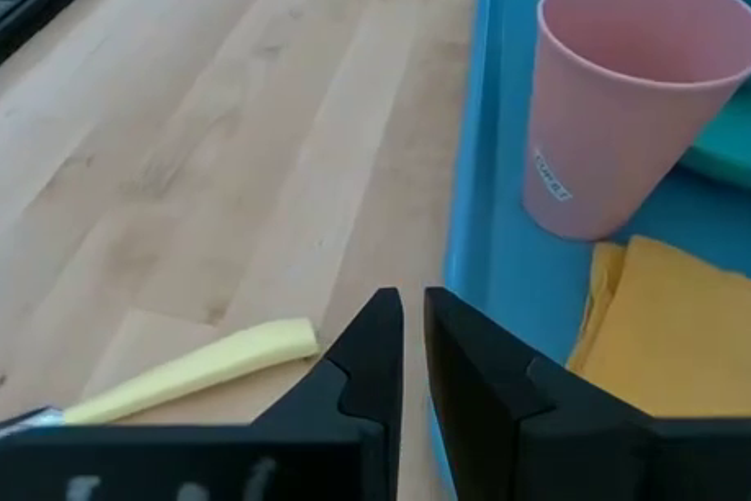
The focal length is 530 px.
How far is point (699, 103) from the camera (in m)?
0.190
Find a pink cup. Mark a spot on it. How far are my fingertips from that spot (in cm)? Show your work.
Where the fingertips would meet: pixel (406, 304), depth: about 11.0 cm
Pink cup: pixel (634, 99), depth: about 19.3 cm
Forward = object depth - fingertip depth = 19.3 - 11.0 = 8.3 cm
Right of the fingertips: about 9.1 cm
Down from the fingertips: about -6.0 cm
Distance = sqrt(forward^2 + right^2 + down^2) = sqrt(8.3^2 + 9.1^2 + (-6.0)^2) = 13.7 cm
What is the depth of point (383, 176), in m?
0.305
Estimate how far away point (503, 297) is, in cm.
25.0
